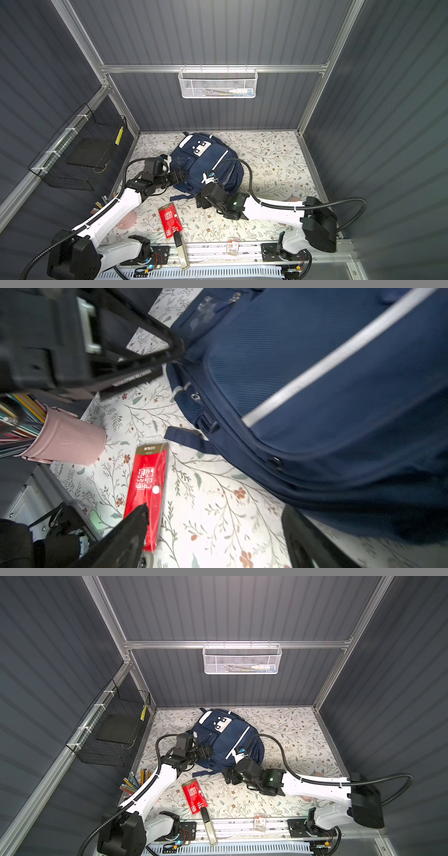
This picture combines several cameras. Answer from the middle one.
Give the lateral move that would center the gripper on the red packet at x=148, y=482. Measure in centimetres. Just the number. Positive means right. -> -12.1
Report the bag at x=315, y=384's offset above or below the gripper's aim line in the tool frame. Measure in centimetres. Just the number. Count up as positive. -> +5.6
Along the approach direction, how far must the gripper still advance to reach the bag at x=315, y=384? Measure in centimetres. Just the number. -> 6.6
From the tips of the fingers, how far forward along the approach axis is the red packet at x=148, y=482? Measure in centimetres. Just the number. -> 14.8
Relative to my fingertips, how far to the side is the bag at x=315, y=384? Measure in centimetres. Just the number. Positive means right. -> +8.3
